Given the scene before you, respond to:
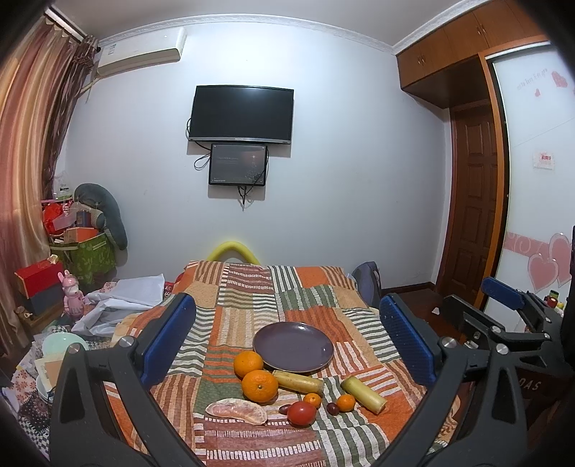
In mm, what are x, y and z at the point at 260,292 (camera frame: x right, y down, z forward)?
(-101, 222, 775)

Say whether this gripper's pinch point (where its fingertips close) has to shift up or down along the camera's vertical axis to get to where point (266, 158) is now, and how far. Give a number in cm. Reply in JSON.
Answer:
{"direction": "up", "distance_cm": 53.6}

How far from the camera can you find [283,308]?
2.266 feet

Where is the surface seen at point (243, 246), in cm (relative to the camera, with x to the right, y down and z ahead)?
(-33.3, 11.3, 159.9)

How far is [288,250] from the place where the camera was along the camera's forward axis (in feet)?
5.564

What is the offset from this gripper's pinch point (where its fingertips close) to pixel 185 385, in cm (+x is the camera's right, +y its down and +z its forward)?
(-19.7, 25.9, 18.2)

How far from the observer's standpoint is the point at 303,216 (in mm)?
1664

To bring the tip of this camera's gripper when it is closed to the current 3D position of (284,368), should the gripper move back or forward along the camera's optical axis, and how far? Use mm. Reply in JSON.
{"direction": "forward", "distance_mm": 271}

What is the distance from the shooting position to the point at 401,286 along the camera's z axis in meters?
2.019

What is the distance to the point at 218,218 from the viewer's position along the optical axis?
1.549m

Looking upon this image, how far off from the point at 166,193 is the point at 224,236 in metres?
0.548

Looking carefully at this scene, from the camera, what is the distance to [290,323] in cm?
57.9

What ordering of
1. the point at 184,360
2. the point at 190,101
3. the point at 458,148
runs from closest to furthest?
the point at 184,360
the point at 190,101
the point at 458,148

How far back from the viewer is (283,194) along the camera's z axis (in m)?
1.606

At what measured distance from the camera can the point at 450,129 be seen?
169.3 centimetres

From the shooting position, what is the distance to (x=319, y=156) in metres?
1.599

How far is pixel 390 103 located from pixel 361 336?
194.9 cm

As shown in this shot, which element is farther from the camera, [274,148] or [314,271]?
[274,148]

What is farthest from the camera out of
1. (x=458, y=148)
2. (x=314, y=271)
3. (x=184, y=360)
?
(x=458, y=148)

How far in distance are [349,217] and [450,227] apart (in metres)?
1.188

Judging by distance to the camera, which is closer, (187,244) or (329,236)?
(187,244)

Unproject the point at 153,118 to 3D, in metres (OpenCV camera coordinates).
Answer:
(-1.033, -0.869, 1.297)

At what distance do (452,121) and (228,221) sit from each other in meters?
2.428

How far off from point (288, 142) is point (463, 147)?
5.797 feet

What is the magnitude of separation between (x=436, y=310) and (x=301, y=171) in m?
1.752

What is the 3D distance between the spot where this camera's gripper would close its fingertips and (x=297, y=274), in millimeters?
774

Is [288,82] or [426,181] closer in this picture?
[288,82]
